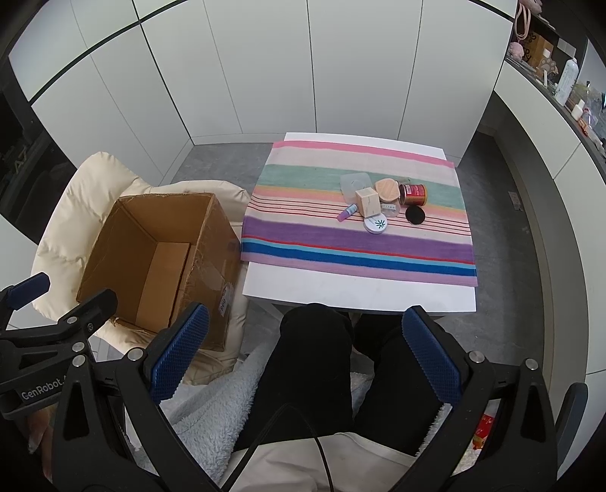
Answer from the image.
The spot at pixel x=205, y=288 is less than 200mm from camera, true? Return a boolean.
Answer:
False
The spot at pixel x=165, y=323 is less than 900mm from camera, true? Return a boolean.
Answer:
True
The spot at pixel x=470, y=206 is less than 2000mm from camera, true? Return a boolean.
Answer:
True
